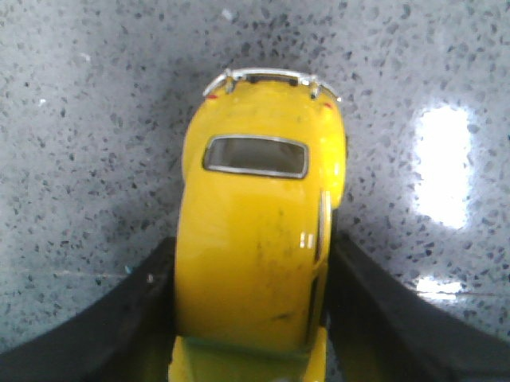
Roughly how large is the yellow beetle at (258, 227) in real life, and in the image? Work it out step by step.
True size ≈ 7.0 cm
Edge pixels: (249, 350), (271, 69)
Size in pixels = √((271 − 249)² + (350 − 69)²) = 282 px
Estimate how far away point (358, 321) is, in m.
0.069
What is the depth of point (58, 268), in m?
0.144
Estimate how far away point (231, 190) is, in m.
0.082
